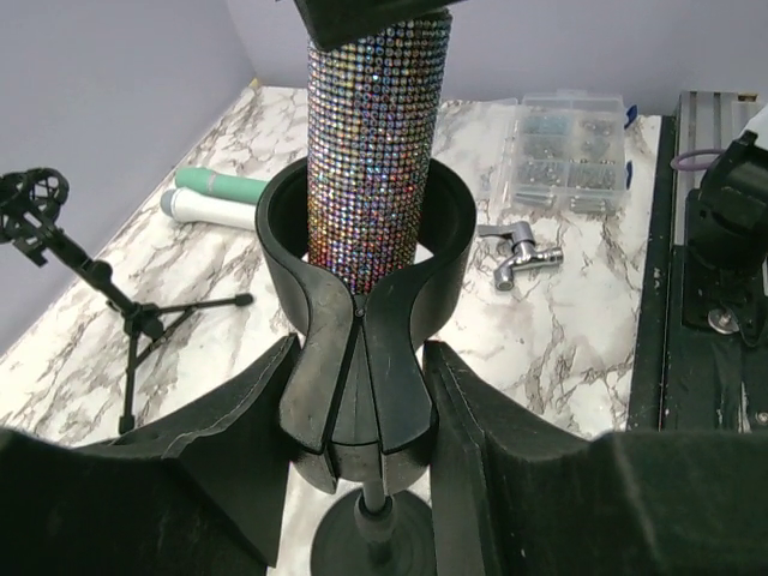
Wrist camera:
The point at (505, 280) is 18 mm above the table.
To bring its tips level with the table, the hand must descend 310 mm.
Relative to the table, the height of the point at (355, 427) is 338 mm.
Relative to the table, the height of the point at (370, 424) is 337 mm.
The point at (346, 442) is 338 mm above the table.
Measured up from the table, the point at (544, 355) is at 0 mm.
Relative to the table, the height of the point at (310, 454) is 339 mm.
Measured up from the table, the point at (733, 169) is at 135 mm.
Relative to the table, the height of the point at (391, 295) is 339 mm.
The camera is 438 mm above the table.
